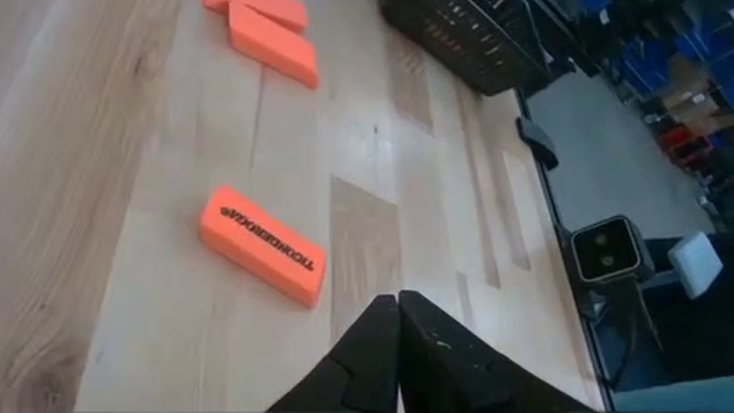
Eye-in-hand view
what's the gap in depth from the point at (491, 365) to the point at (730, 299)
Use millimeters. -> It's 918 millimeters farther away.
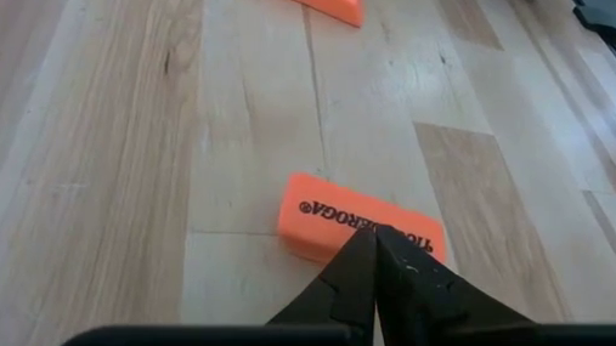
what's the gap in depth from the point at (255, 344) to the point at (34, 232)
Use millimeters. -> It's 95 millimeters farther away.
